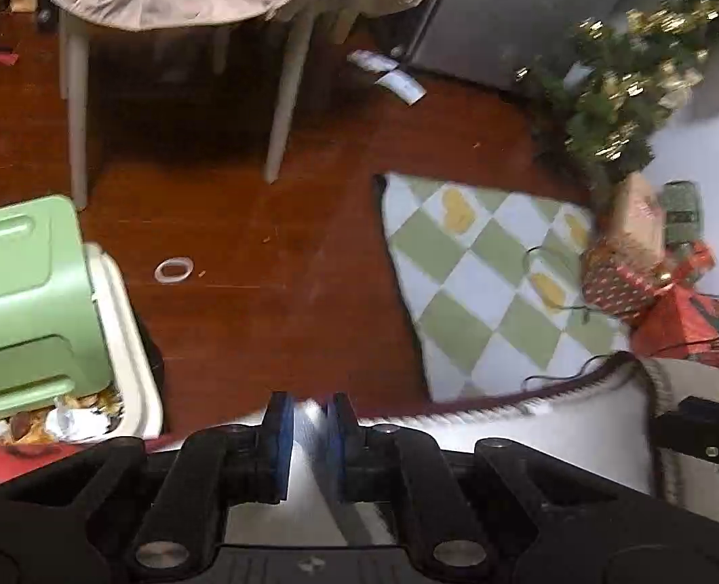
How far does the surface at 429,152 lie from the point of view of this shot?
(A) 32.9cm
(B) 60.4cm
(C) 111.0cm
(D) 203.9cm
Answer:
(C) 111.0cm
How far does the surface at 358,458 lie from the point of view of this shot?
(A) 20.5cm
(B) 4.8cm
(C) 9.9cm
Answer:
(C) 9.9cm
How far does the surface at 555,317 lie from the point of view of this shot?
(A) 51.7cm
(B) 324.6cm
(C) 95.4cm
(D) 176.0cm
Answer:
(C) 95.4cm
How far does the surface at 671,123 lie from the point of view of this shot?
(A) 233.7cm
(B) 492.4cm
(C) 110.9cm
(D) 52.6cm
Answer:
(C) 110.9cm
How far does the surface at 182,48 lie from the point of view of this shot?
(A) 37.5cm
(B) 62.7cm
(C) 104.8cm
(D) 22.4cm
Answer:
(C) 104.8cm
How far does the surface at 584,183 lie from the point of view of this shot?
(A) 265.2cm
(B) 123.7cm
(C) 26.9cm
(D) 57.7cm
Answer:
(B) 123.7cm
